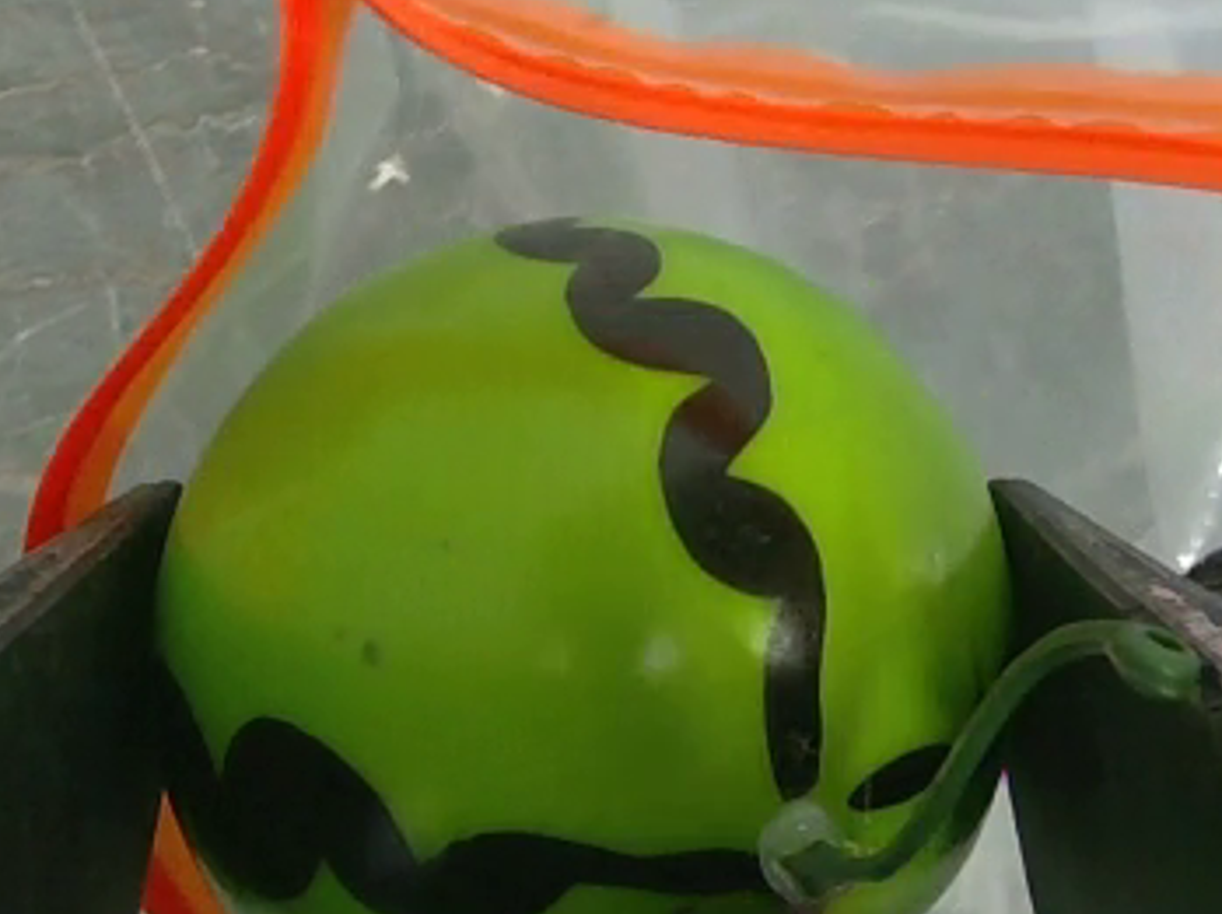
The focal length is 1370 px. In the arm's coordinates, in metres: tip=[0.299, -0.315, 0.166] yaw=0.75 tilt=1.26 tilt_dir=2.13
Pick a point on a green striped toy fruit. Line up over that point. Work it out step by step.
Green striped toy fruit: pixel (582, 639)
Going straight down, the gripper lands at: (587, 517)
Offset right in the image ≈ -0.024 m
Offset up in the image ≈ -0.019 m
Image right, in the arm's axes = (cos(yaw), sin(yaw)) = (cos(0.75), sin(0.75)) = (0.732, 0.682)
Image up, in the arm's axes = (-sin(yaw), cos(yaw)) = (-0.682, 0.732)
Move = offset right × image right + offset up × image up = -0.024 × (0.732, 0.682) + (-0.019) × (-0.682, 0.732) = (-0.005, -0.030) m
Goal = tip + move = (0.299, -0.315) + (-0.005, -0.030) = (0.294, -0.345) m
Length of the move = √((-0.005)² + (-0.030)²) = 0.030 m
Lined up already (within 0.02 m)? 0.030 ≥ 0.02, so no
